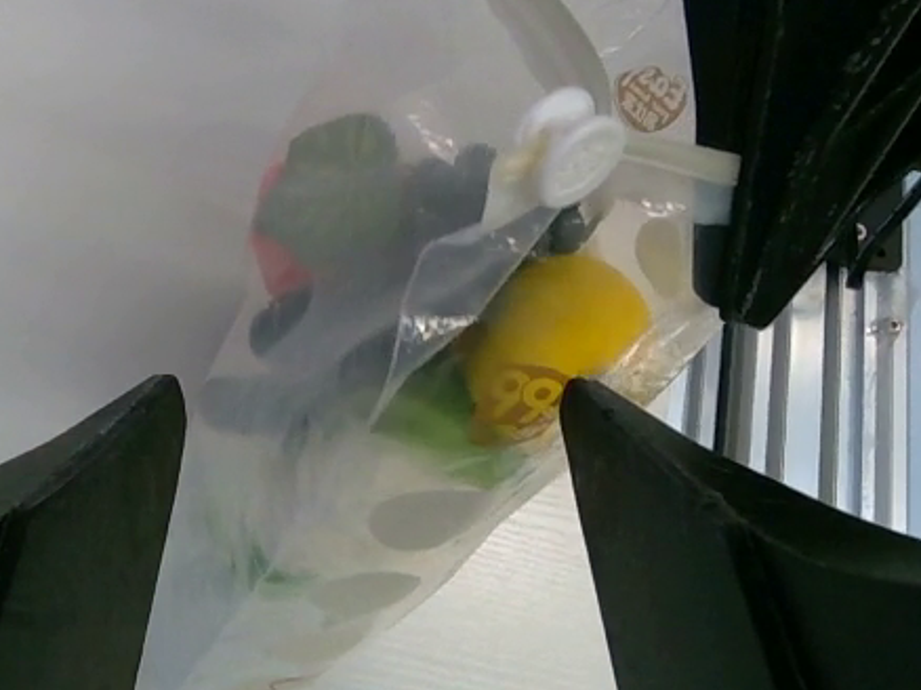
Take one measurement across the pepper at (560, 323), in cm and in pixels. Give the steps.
Real size: about 3.8 cm
Edges: (471, 414), (615, 269)
Apparent size = sqrt((615 - 471)^2 + (414 - 269)^2) = 204 px
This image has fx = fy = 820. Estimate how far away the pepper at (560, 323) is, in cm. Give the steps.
Depth = focal length * real size / apparent size = 820 * 3.8 / 204 = 15.3 cm
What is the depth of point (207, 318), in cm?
37.4
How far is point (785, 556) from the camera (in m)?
0.073
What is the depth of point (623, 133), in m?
0.117
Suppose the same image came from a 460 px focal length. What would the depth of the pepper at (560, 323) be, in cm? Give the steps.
Depth = focal length * real size / apparent size = 460 * 3.8 / 204 = 8.6 cm
